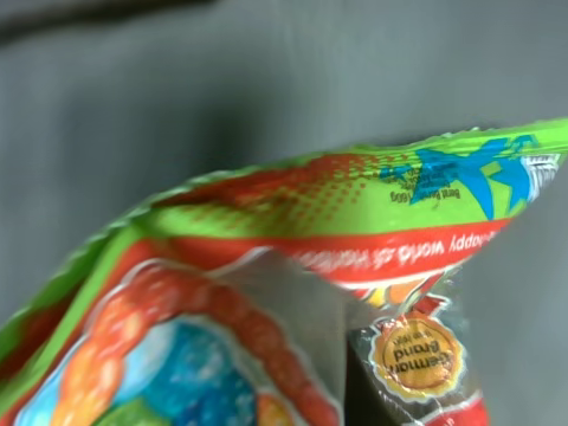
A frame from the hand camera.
**Question:** From where this photo was taken, how far away is the spot at pixel (121,128)?
**Answer:** About 95 mm.

**Question:** For the log: distance between the spot at pixel (149,156) and the spot at pixel (392,85)?
**Answer:** About 64 mm.

**Question:** Could you estimate how far the spot at pixel (392,85) is from the camera?
**Answer:** About 98 mm.

